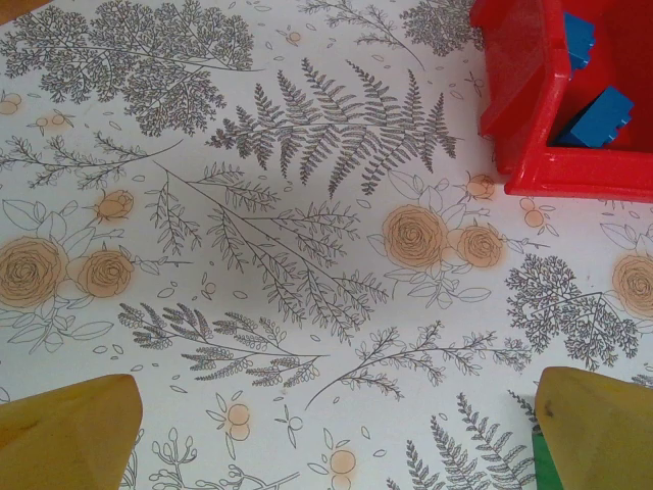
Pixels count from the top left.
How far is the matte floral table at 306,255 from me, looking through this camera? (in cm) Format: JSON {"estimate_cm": 23.0}
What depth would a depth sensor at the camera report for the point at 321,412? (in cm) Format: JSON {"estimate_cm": 20.7}
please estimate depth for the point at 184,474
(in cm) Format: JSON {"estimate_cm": 19.2}
